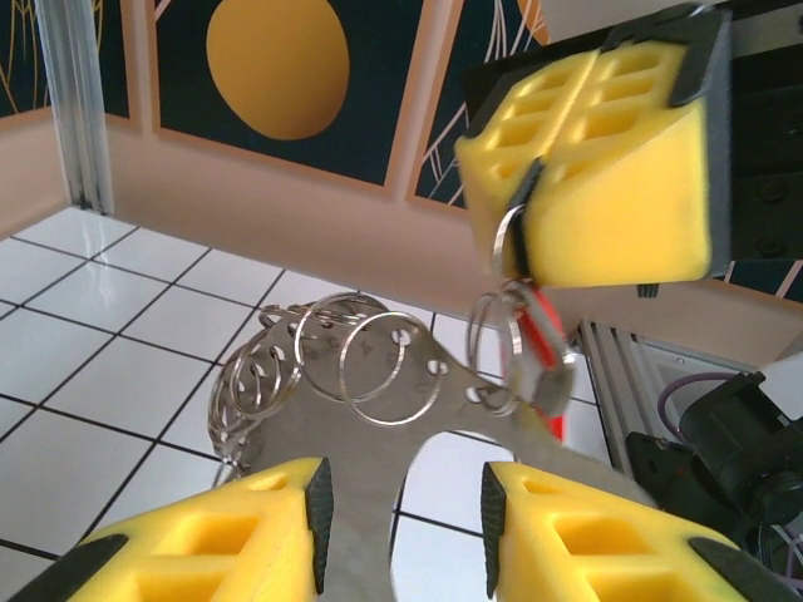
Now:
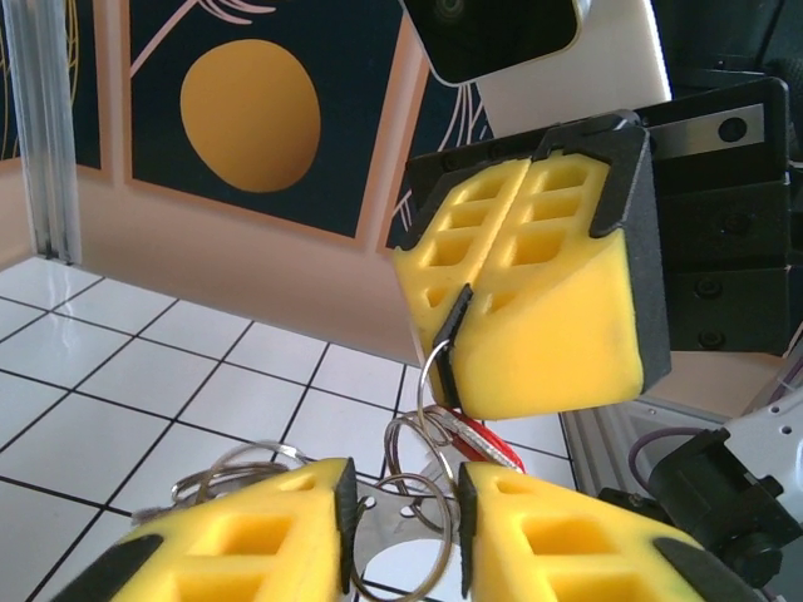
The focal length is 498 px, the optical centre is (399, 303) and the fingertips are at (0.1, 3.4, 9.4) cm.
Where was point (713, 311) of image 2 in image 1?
[774, 218]
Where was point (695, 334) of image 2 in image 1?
[754, 242]
